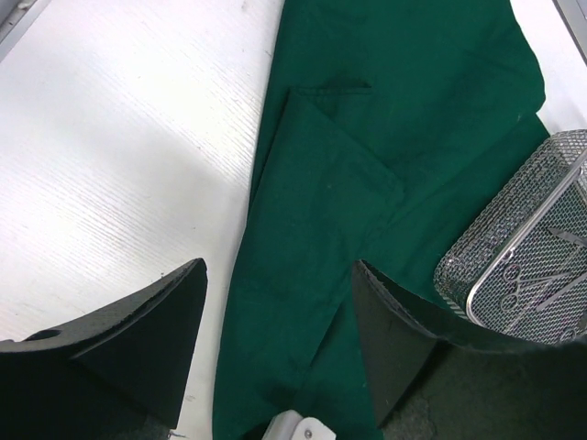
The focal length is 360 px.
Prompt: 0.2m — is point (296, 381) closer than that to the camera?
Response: nope

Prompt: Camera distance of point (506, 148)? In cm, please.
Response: around 39.4cm

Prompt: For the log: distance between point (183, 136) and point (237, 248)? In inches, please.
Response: around 4.4in

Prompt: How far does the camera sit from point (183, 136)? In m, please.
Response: around 0.300m

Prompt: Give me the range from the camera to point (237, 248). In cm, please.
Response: around 33.7cm

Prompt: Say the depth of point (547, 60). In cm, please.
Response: around 39.5cm

